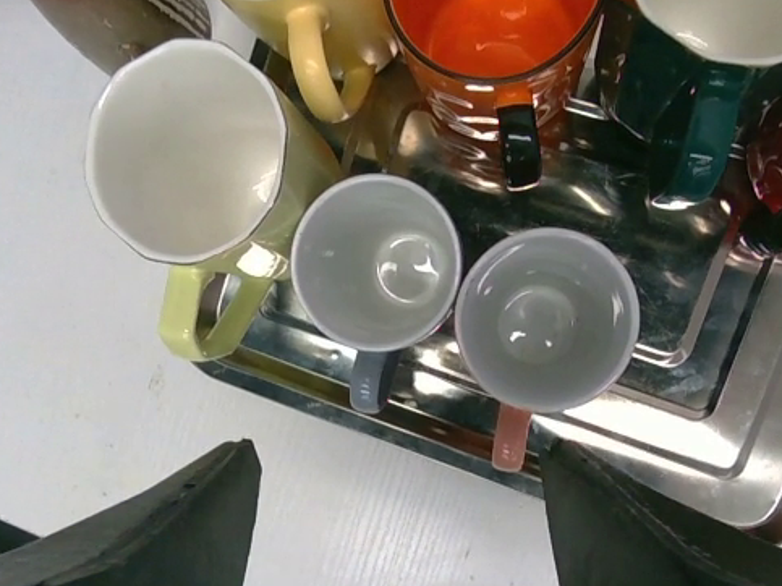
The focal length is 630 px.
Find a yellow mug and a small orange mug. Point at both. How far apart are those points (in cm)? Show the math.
Yellow mug: at (206, 167), depth ≈ 28.7 cm
Small orange mug: at (494, 50), depth ≈ 31.7 cm
Difference in the image plane ≈ 15.2 cm
Depth difference = 31.7 − 28.7 = 3.0 cm
Straight-line distance = √(difference in the image plane² + depth difference²) = √(15.2² + 3.0²) = 15.5 cm
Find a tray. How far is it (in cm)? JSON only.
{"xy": [743, 407], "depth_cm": 30.7}
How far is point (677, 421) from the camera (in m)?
0.31
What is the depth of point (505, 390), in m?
0.24
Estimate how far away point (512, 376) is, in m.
0.26
